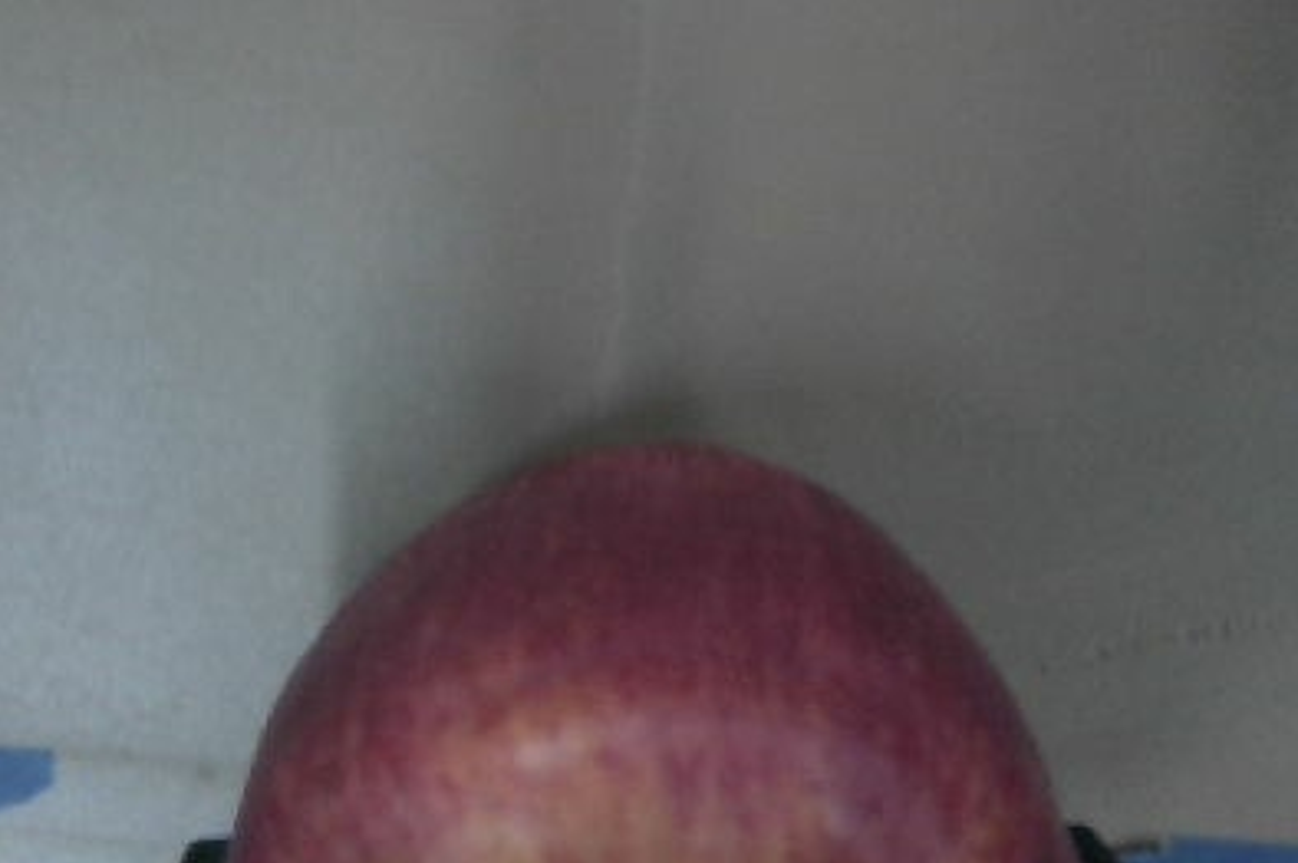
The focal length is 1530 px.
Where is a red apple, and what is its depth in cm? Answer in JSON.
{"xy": [653, 818], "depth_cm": 12.0}
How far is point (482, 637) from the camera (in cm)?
13.0
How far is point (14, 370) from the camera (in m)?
0.17
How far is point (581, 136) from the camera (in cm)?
16.2
